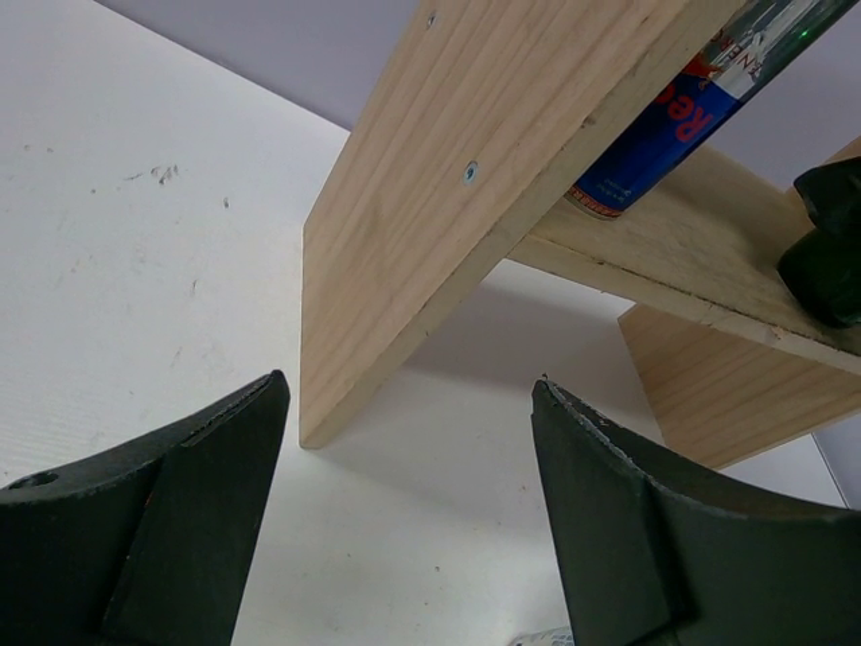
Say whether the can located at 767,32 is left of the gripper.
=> No
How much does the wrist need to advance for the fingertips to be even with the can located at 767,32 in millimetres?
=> To be level with the can located at 767,32, the gripper must still advance 102 millimetres.
